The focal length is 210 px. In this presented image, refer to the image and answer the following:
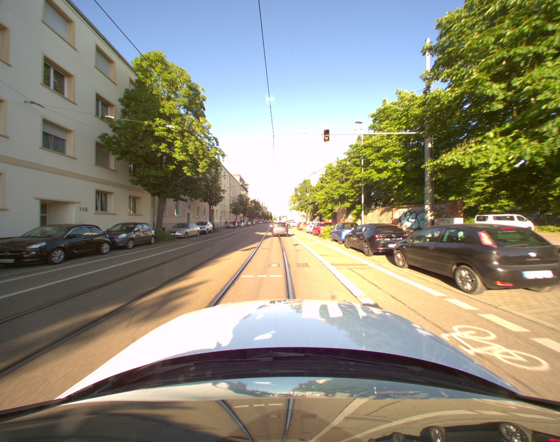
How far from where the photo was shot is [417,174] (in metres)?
12.4

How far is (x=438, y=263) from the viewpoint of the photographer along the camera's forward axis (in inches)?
223

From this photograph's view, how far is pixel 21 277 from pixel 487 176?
54.6 feet

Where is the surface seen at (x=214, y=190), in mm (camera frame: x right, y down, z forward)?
(-10147, -4226, 30787)

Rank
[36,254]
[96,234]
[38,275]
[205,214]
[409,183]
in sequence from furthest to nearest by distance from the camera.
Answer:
[205,214] → [409,183] → [96,234] → [36,254] → [38,275]

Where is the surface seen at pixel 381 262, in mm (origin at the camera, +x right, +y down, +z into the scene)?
(3697, 1593, 7928)

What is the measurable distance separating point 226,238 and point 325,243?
8.92 m

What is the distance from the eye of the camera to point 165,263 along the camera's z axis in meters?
7.60

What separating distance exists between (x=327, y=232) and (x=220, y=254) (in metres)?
11.0

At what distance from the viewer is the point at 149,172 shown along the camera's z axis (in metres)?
13.7

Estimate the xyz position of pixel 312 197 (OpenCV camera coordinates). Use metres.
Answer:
(4.24, -3.37, 31.57)

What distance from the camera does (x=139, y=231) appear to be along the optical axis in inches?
505

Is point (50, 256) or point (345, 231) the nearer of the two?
point (50, 256)

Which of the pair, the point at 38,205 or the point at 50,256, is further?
the point at 38,205

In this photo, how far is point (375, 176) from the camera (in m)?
13.1

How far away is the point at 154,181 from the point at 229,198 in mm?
42601

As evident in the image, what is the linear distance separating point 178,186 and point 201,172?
4.10 m

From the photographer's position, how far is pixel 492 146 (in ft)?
19.0

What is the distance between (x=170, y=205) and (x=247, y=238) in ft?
39.2

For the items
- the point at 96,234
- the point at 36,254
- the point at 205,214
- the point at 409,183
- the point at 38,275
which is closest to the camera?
the point at 38,275

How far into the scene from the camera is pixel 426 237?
587 cm

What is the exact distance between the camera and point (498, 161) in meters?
5.48
